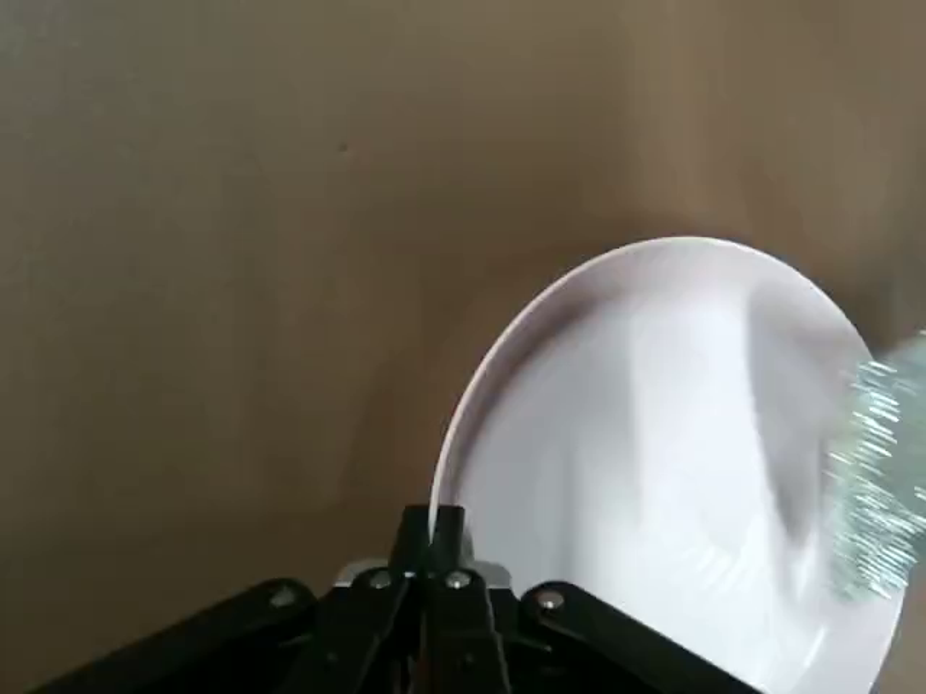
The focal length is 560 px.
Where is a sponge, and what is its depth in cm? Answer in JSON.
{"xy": [881, 485], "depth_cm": 18.8}
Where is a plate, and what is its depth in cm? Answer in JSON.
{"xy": [664, 464], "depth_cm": 18.5}
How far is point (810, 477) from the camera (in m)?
0.20
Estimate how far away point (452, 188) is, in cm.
17.5
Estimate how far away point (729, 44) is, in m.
0.22
